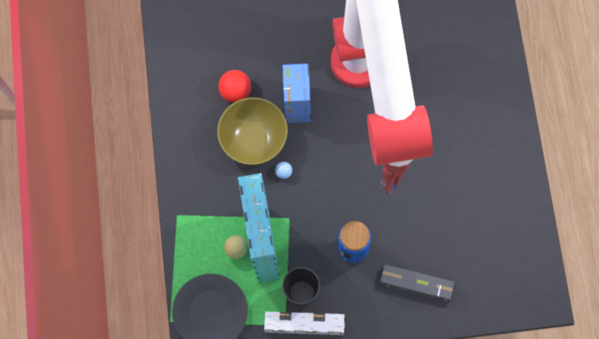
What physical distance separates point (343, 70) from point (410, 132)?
0.699 metres

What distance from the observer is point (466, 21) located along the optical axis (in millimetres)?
3098

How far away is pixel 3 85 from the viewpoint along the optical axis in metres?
3.498

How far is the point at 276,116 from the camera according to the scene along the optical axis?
299.6 cm

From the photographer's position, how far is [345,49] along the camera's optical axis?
2.855 metres

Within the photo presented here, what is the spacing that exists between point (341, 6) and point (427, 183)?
0.529 meters

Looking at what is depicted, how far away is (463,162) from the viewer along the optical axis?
299.2cm

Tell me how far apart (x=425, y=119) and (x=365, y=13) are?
9.61 inches

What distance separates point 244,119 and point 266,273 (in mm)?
432

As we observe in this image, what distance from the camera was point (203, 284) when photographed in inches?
114.48

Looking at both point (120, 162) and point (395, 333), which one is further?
point (120, 162)

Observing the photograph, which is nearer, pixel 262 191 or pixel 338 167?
pixel 262 191

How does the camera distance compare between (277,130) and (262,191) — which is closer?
(262,191)

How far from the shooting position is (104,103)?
3.802 m

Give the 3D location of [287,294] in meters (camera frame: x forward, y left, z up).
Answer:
(2.855, 0.028, -0.301)

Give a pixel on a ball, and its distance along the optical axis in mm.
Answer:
(283,170), 2954 mm

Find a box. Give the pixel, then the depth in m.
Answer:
(258, 227), 2.652 m

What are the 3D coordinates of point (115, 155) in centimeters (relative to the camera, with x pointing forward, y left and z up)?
(375.3, 58.4, 4.4)

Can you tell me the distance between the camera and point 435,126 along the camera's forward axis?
3021 mm
